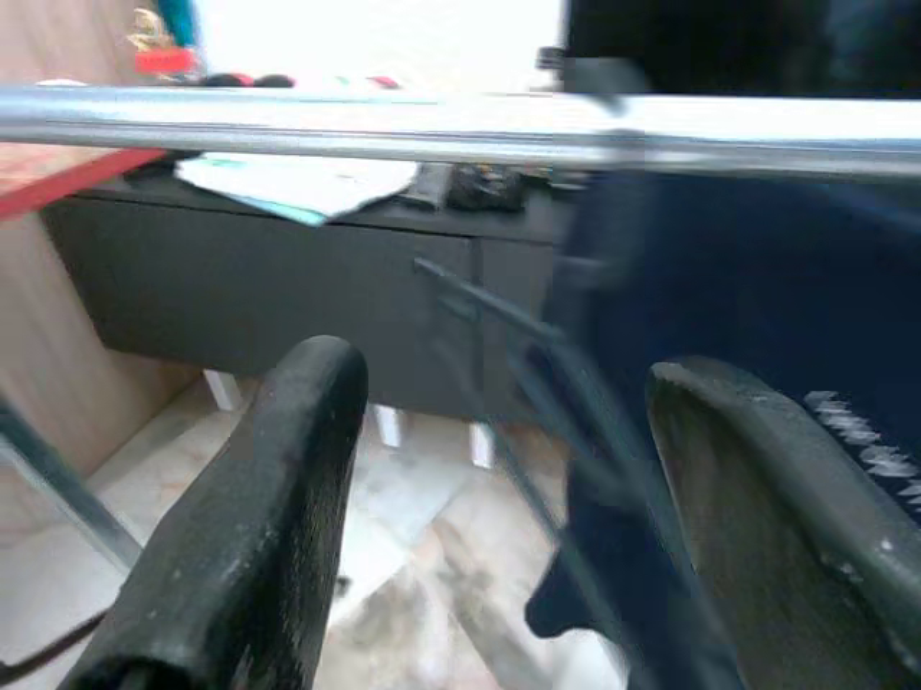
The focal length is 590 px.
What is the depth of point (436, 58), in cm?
100.5
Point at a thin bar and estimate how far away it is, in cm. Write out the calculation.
Pixel: (641, 122)
Endpoints: (459, 161), (461, 96)
Size in pixels = sqrt((461 - 459)^2 + (161 - 96)^2) = 65 px
Physical size ≈ 1.5 cm
Distance = focal length * physical size / size in pixels = 590 * 1.5 / 65 = 13.6 cm
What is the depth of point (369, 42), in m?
1.023
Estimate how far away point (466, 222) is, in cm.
73.3
